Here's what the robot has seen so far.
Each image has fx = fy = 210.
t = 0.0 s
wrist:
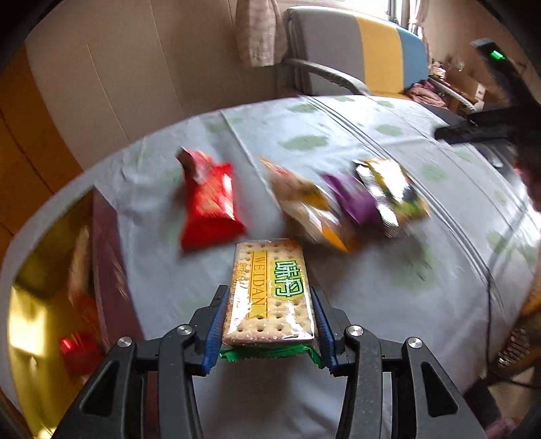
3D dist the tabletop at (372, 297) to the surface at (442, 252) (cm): 10.1
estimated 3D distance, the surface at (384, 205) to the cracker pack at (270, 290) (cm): 12.1
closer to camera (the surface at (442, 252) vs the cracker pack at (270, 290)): cracker pack at (270, 290)
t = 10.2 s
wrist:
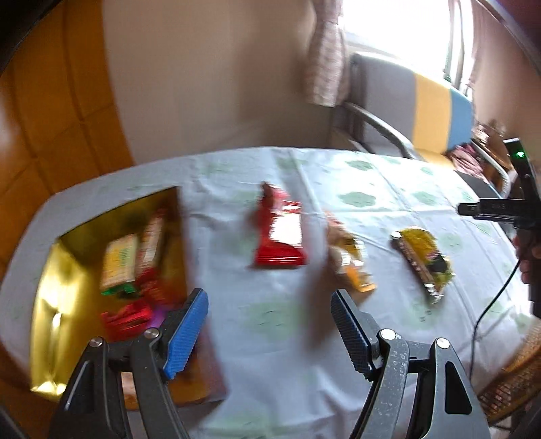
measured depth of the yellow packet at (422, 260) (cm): 22.2
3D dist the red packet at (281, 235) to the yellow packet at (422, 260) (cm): 19.8
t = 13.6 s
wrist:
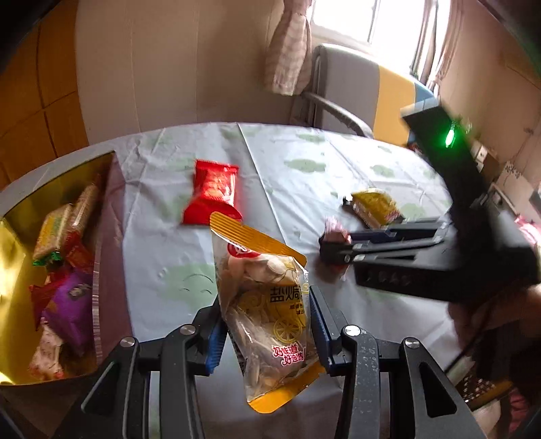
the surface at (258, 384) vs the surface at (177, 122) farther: surface at (177, 122)
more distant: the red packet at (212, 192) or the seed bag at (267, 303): red packet
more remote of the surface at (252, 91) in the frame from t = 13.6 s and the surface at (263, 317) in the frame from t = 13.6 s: surface at (252, 91) in the frame from t = 13.6 s
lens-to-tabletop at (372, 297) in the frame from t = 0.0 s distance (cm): 14.2
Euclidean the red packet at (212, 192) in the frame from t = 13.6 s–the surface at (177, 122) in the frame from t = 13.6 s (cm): 121.2
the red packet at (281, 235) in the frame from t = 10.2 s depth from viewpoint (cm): 25.7
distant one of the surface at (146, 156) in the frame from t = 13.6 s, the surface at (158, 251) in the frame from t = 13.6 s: surface at (146, 156) in the frame from t = 13.6 s
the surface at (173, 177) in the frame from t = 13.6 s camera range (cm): 25.4
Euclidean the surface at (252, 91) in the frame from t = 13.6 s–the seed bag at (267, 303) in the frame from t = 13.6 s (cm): 132.7
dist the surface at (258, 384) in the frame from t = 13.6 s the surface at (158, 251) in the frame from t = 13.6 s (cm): 15.4
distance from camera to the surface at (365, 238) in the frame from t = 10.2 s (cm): 27.1
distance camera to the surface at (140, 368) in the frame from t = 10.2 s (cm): 5.0
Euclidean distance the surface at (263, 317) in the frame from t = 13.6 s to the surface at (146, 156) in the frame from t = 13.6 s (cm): 33.3
